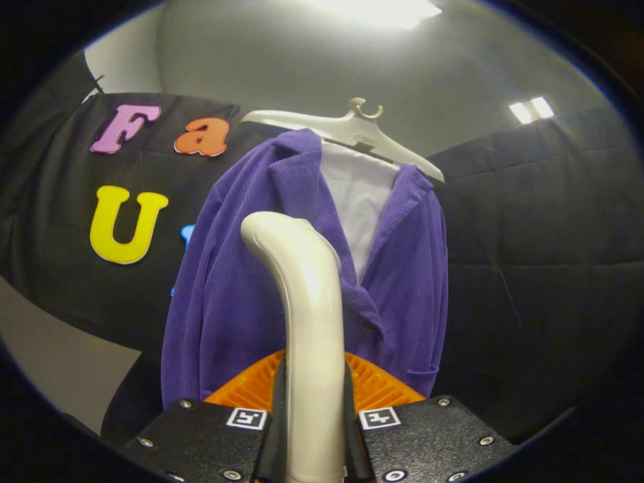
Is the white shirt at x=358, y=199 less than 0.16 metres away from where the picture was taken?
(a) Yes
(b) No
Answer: (b)
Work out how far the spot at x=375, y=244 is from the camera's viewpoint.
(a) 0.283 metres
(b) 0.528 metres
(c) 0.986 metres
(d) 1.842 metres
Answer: (a)
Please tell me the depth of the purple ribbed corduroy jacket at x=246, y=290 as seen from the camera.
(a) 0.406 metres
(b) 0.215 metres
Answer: (b)
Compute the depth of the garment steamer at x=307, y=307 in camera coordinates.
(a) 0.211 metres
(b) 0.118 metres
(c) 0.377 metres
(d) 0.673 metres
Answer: (b)
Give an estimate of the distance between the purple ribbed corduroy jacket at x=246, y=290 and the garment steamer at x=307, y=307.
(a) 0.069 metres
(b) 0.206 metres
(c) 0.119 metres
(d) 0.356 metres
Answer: (c)
